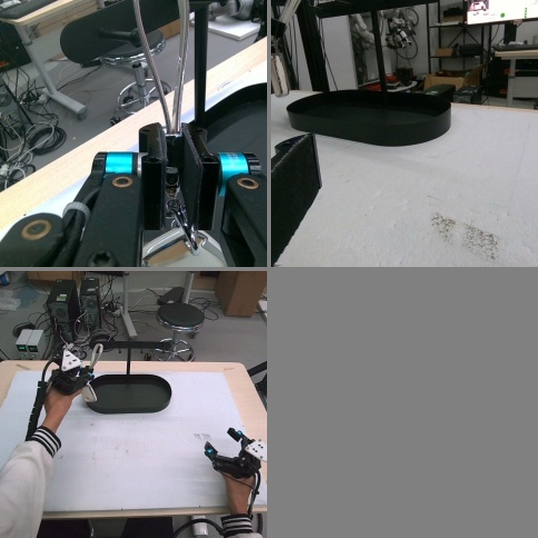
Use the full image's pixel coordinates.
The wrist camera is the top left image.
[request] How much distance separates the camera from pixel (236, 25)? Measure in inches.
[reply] Roughly 78.9 inches
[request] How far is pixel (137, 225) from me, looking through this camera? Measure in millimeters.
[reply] Roughly 54 millimeters
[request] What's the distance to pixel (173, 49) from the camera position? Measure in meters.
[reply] Roughly 2.046 meters
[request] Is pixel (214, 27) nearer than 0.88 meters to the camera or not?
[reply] No
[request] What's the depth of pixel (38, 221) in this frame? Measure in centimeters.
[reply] Roughly 5.9 centimeters
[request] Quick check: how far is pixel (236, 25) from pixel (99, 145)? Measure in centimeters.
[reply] Roughly 209.7 centimeters
